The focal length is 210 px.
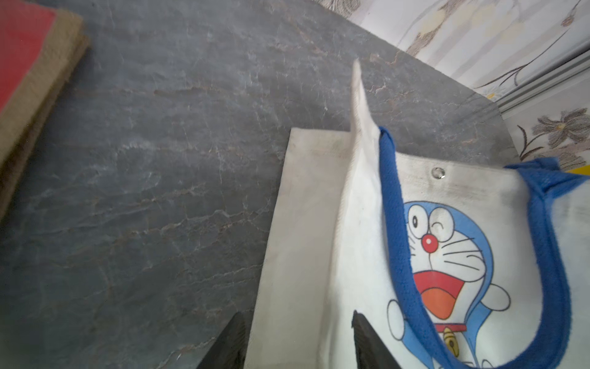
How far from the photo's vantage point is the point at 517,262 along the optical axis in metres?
0.182

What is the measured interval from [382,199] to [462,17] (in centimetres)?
42.4

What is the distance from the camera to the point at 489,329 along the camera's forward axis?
18.2cm

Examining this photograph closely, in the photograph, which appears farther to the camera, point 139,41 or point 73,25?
point 139,41

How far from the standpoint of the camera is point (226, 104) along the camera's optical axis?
196mm

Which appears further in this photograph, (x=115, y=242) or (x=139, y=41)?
(x=139, y=41)

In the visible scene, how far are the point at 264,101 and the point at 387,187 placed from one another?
14.7cm

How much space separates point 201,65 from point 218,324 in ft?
0.679

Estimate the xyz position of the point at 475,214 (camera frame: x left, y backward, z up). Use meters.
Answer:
(-0.169, -0.199, -0.029)

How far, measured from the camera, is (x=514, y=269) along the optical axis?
182 millimetres

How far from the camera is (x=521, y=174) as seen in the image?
0.606 feet

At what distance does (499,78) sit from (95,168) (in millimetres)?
759

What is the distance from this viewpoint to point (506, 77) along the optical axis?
19.78 inches

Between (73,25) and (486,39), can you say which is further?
(486,39)

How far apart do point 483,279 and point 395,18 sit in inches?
16.04

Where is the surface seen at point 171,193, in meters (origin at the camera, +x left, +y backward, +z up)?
(0.096, -0.154, -0.008)

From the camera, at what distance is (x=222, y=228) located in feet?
0.533

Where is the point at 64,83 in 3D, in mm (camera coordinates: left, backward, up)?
(163, -142, 64)

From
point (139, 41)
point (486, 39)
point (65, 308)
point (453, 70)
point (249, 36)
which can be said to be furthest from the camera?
point (453, 70)

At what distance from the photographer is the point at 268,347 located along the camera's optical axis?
0.477 feet

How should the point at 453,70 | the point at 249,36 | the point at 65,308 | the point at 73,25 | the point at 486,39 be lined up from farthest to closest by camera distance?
1. the point at 453,70
2. the point at 486,39
3. the point at 249,36
4. the point at 73,25
5. the point at 65,308

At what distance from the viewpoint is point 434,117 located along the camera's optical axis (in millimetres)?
381

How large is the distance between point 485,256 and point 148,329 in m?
0.274
